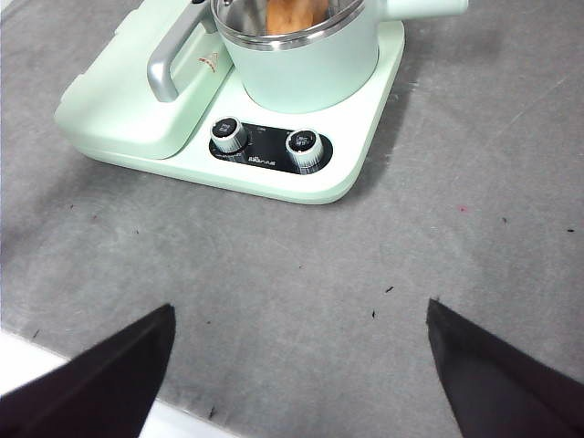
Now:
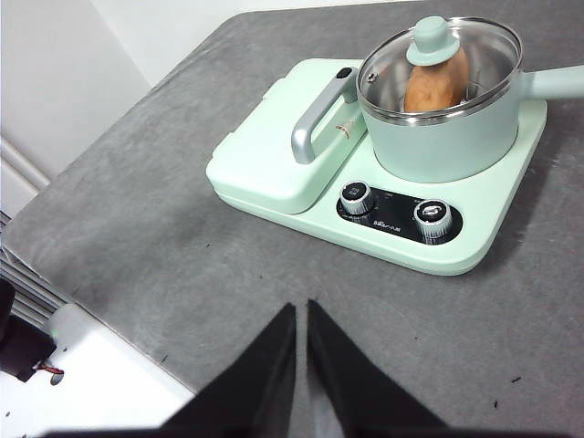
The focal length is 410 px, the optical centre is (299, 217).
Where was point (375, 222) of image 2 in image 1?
[250, 158]
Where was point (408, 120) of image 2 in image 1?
[270, 45]
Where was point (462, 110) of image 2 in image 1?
[322, 31]
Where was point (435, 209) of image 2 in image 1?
[306, 138]
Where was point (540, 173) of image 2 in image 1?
[402, 98]
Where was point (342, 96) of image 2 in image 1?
[201, 24]
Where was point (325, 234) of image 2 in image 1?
[200, 177]
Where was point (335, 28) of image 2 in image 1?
out of view
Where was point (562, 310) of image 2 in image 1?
[425, 221]
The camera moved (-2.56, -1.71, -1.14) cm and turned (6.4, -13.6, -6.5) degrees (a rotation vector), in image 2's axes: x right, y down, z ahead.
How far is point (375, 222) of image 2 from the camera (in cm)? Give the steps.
In image 1: (250, 158)
Lens distortion: small
With the camera's turn undone = (250, 158) rotated by (-6.4, 13.6, 6.5) degrees = (352, 205)
Shift in x = 352 - 375 = -23 px
Pixels from centre = 352 - 299 = 53 px
Depth = (focal length · move right - pixels from centre · move ahead) / shift = (410 · (-2.56) - 53 · (-1.14)) / (-23) = (-1049.6 - (-60.42)) / (-23) = -989.18 / (-23) = 43.0 cm
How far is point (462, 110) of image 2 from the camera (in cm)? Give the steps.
In image 1: (322, 31)
Lens distortion: small
With the camera's turn undone = (322, 31) rotated by (-6.4, 13.6, 6.5) degrees = (438, 86)
Shift in x = 438 - 462 = -24 px
Pixels from centre = 438 - 299 = 139 px
Depth = (focal length · move right - pixels from centre · move ahead) / shift = (410 · (-2.56) - 139 · (-1.14)) / (-24) = (-1049.6 - (-158.46)) / (-24) = -891.14 / (-24) = 37.1 cm
